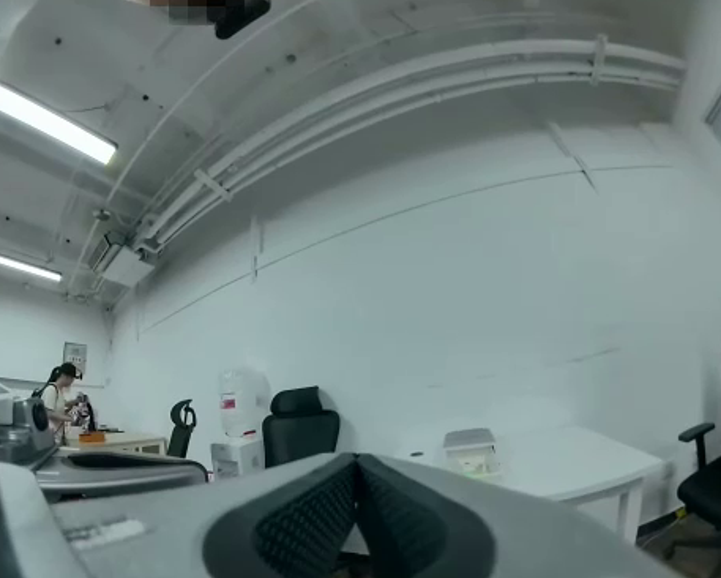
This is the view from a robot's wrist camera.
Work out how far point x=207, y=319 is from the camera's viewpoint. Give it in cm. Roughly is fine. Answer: approx. 201 cm
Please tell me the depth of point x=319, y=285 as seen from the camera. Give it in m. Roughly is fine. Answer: approx. 1.61 m
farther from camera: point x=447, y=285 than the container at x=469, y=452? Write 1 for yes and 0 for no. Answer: 1
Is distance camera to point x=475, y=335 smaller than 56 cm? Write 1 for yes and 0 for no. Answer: 0
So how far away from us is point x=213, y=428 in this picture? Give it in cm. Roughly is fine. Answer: approx. 158 cm
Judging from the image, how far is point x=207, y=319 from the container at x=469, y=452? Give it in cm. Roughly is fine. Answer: approx. 230 cm
